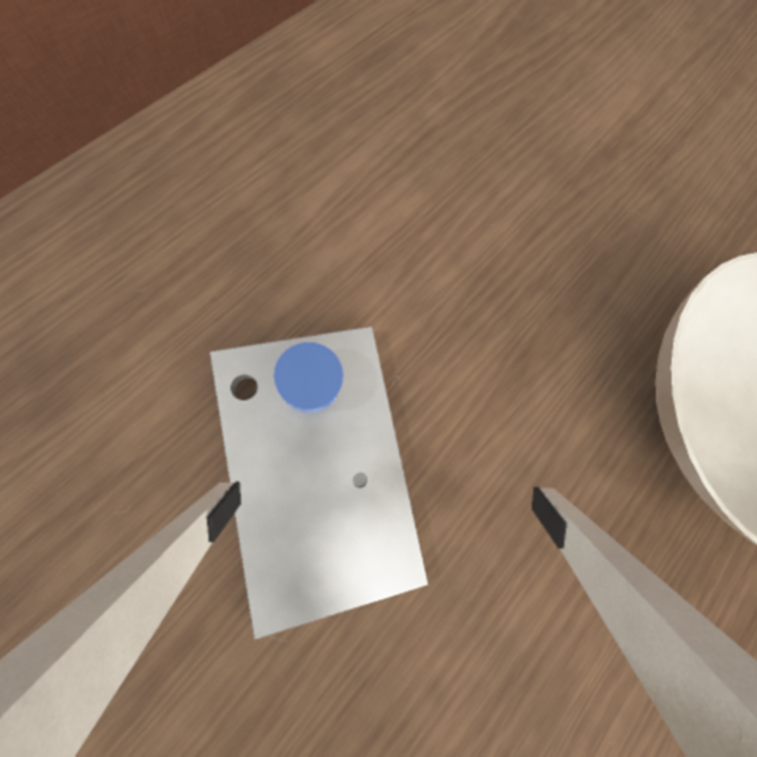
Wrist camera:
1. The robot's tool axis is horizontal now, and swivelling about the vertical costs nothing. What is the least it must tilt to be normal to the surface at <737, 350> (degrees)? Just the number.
85
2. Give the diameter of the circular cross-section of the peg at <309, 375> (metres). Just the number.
0.035
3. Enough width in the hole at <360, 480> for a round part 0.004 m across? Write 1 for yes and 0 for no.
1
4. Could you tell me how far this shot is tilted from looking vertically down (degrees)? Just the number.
14
